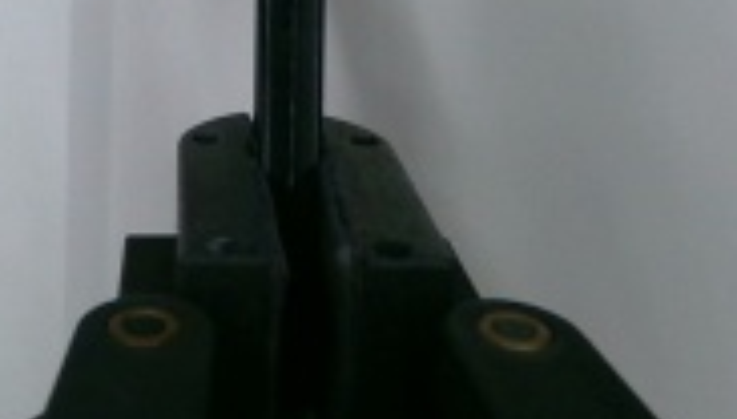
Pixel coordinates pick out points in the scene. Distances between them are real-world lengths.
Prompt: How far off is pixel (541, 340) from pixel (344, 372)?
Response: Around 1.7 cm.

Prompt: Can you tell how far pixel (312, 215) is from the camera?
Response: Around 9.3 cm.

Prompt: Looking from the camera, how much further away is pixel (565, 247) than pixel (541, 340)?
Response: Around 8.2 cm.

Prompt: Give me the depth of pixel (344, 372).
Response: Around 7.9 cm.

